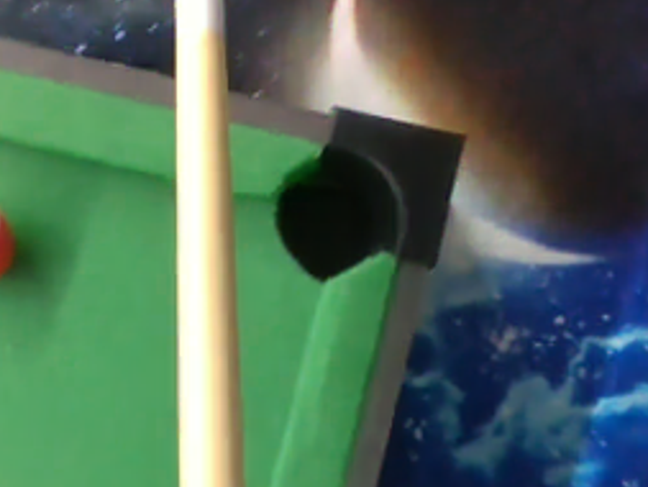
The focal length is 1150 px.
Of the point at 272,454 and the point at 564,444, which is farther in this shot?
the point at 564,444

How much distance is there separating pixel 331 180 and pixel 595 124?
0.109 metres

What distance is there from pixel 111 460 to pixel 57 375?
0.029 metres

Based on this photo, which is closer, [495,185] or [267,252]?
[267,252]

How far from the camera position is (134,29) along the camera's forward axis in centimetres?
39.8

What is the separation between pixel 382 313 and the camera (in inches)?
12.63

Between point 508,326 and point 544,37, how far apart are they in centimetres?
10.0

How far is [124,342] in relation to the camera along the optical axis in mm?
331

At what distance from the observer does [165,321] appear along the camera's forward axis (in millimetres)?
332

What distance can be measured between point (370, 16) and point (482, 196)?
0.073 metres

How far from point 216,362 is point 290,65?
0.236 metres

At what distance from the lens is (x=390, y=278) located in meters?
0.322

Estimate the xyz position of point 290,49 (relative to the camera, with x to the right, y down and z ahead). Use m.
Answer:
(-0.012, -0.066, 0.401)

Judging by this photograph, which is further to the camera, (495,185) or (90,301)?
(495,185)

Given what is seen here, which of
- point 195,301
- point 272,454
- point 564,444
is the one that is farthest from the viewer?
point 564,444

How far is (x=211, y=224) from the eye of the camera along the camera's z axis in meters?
0.191

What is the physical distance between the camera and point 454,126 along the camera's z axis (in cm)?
40.0

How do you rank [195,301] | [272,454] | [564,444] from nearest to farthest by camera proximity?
[195,301], [272,454], [564,444]

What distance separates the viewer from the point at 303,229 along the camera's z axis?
1.149 ft

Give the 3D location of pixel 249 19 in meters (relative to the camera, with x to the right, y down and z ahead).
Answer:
(-0.026, -0.077, 0.402)

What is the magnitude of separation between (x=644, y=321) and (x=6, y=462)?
0.213 metres

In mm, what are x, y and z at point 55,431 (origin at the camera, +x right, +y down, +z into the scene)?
(-77, 54, 326)

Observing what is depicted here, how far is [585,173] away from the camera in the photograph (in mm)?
401
